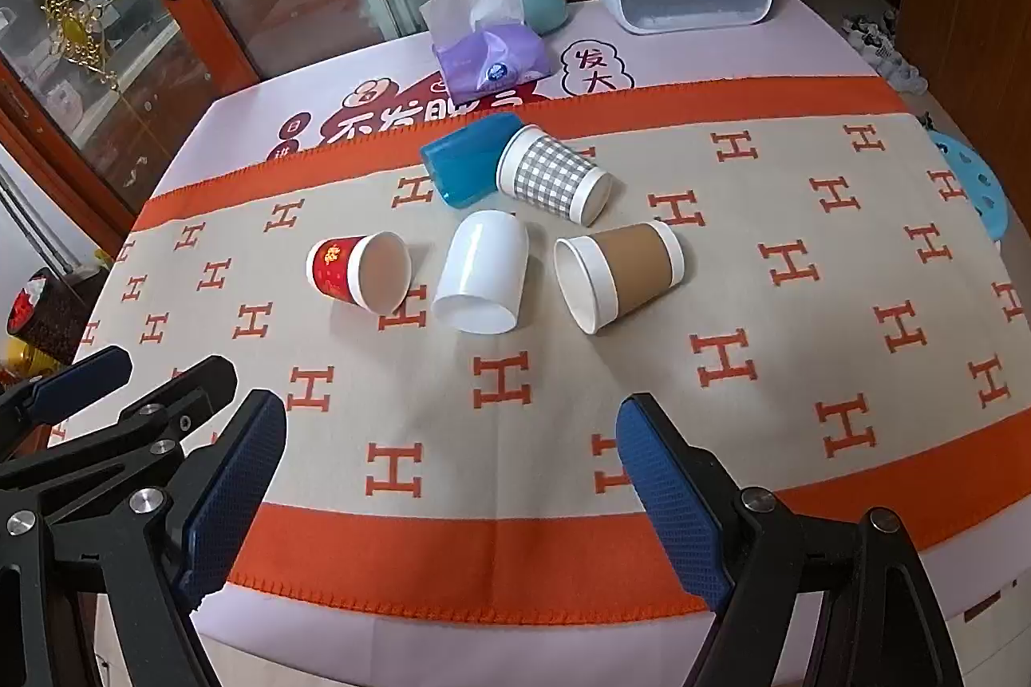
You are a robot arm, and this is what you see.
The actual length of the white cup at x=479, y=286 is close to 0.105 meters.
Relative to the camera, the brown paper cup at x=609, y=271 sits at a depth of 0.336 meters.
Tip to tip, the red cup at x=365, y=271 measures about 0.097 meters.
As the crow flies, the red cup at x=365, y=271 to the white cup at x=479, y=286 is 0.103 meters.
